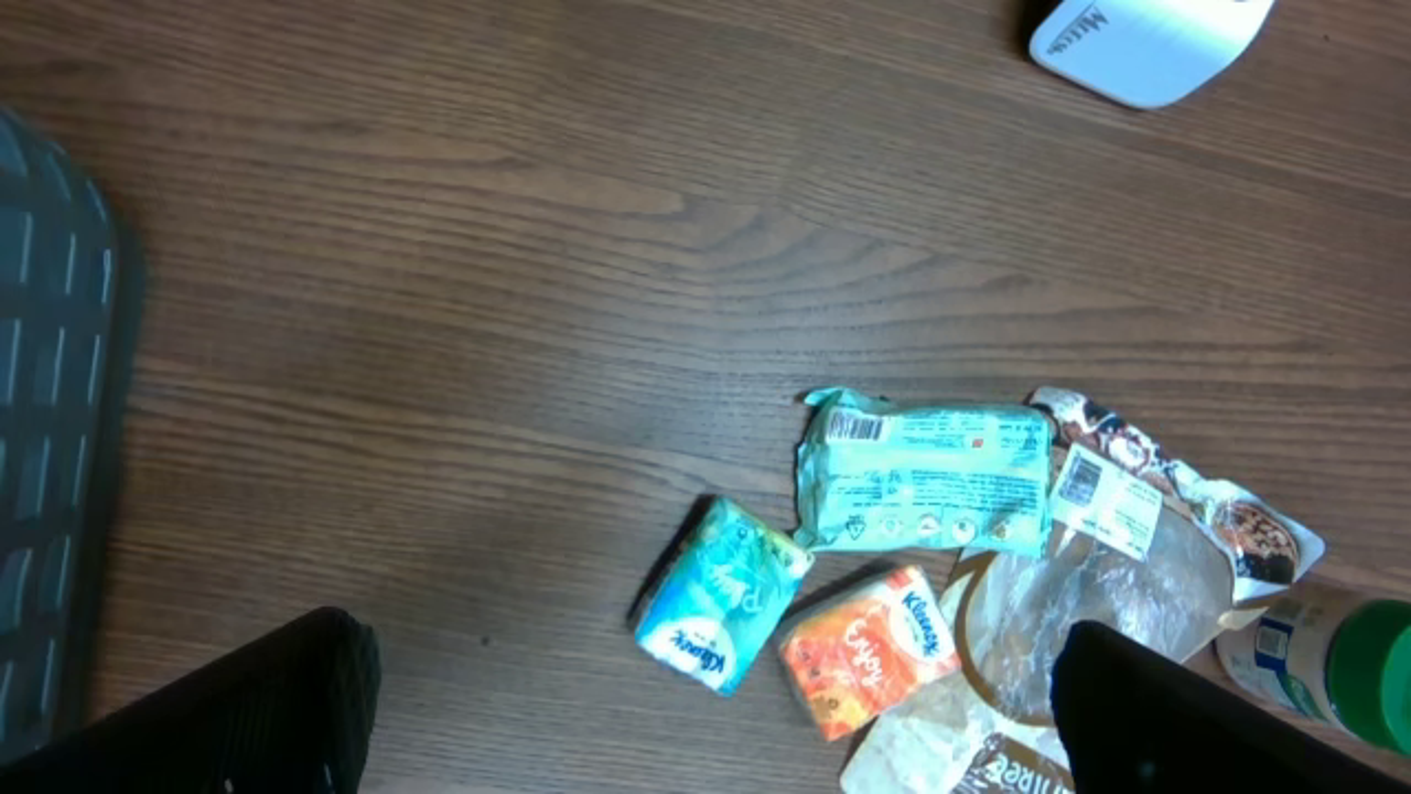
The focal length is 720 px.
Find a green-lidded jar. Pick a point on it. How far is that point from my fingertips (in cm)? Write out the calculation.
Where the fingertips would meet: at (701, 652), depth ~ 9.5 cm
Green-lidded jar: at (1319, 658), depth ~ 32.9 cm
Ahead = object depth - fingertip depth = 32.9 - 9.5 = 23.4 cm
Right of the fingertips ~ 28.5 cm
Down from the fingertips ~ 8.7 cm
Total distance = sqrt(ahead**2 + right**2 + down**2) = sqrt(23.4**2 + 28.5**2 + 8.7**2) = 37.9 cm
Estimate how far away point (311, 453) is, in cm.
31.0
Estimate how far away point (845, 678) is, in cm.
32.1
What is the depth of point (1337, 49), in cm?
41.1
